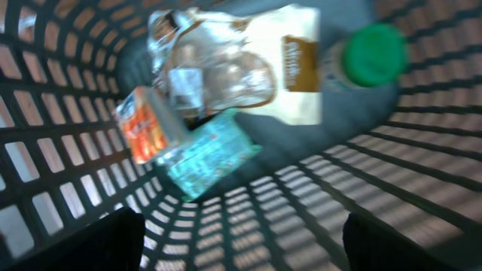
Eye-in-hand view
The bottle is where the orange pack has to end up. Which way does it move, left or right?
A: right
B: left
Answer: A
Given that the teal box at <212, 153> won't move, must the bottle go left or right to reach it?
A: right
B: left
Answer: B
At a 5 inches opening, is the orange pack too wide for the gripper fingers?
A: Yes
B: No
Answer: B
To get the teal box at <212, 153> to the bottle, which way does it have to go in the frame: down or up?
A: up
B: down
Answer: A
Which way does the bottle have to go in the picture to reach the orange pack? Up or down?
A: up
B: down
Answer: B
